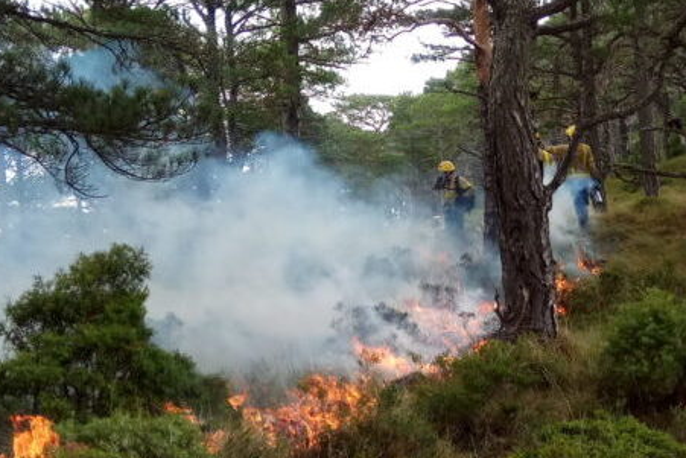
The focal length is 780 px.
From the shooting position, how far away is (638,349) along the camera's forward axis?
6240mm

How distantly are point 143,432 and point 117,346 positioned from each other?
181 centimetres

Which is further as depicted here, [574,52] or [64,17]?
[574,52]

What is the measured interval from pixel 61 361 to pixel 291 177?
12927 millimetres

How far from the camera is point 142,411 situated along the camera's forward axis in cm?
602

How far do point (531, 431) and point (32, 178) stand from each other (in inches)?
865

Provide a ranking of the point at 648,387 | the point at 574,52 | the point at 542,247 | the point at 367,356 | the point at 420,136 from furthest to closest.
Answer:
1. the point at 420,136
2. the point at 574,52
3. the point at 367,356
4. the point at 542,247
5. the point at 648,387

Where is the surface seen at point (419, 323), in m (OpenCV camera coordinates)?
(1.01, 1.23, 10.47)

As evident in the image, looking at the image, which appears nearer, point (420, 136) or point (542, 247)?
point (542, 247)

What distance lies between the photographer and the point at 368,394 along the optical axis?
6833 millimetres

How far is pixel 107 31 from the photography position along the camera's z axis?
8316 millimetres

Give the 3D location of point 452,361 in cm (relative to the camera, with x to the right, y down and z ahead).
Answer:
(95, 114, 690)

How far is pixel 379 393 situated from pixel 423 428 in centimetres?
66

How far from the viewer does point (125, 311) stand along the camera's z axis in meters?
6.79

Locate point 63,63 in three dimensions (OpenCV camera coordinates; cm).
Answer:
(-265, -157, 739)

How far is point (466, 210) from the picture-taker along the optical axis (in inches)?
597

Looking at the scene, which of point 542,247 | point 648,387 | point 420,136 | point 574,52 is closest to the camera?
point 648,387

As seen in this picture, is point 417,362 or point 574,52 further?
point 574,52

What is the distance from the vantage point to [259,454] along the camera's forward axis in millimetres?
5806

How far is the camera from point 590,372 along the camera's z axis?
6648 mm

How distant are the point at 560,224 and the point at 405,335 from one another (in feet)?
19.0

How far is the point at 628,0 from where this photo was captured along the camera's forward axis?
26.1ft

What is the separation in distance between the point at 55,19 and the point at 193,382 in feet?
13.4
